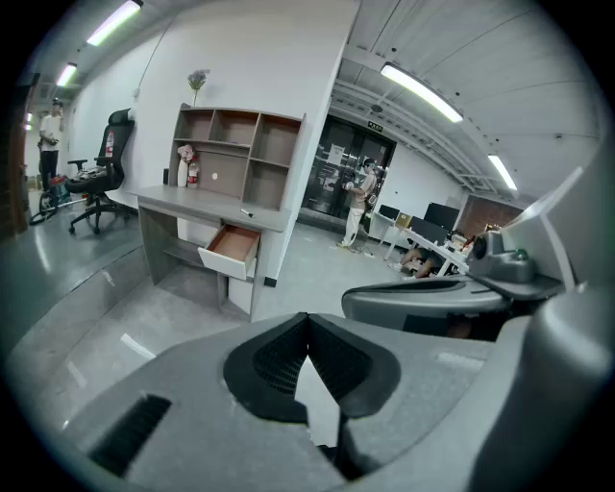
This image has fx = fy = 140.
Check if the surface at (229,148) is closer to camera than the surface at (341,183). Yes.
Find a desk. Give the pixel, then the depth in m. (207,205), 0.63 m
How far away does the surface at (183,209) sit from the point where this was shot, in m? Just the number. 0.57
